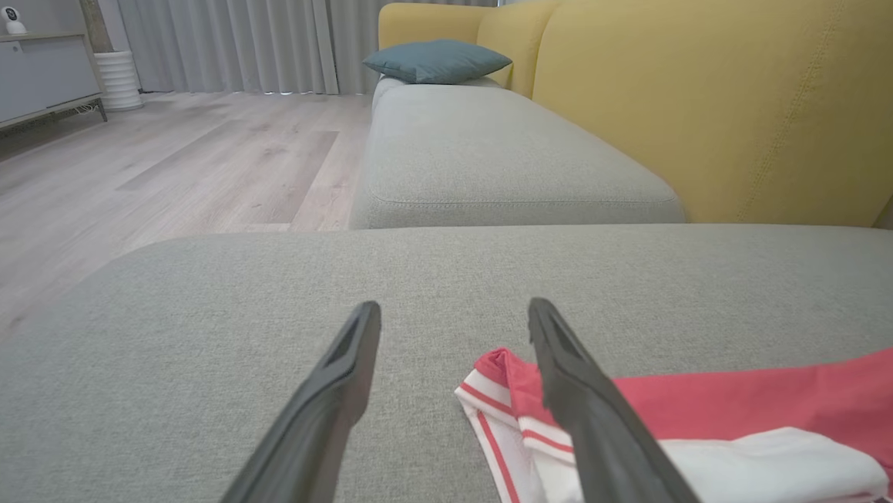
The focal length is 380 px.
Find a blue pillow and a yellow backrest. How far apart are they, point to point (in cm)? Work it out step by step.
Blue pillow: at (438, 59), depth ≈ 147.4 cm
Yellow backrest: at (730, 100), depth ≈ 57.6 cm
Offset in the image plane ≈ 76.8 cm
Depth offset = 147.4 − 57.6 = 89.8 cm
Straight-line distance = √(offset in the image plane² + depth offset²) = √(76.8² + 89.8²) = 118.2 cm
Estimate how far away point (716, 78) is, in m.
0.598
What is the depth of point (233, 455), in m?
0.178
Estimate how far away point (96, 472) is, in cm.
17.0
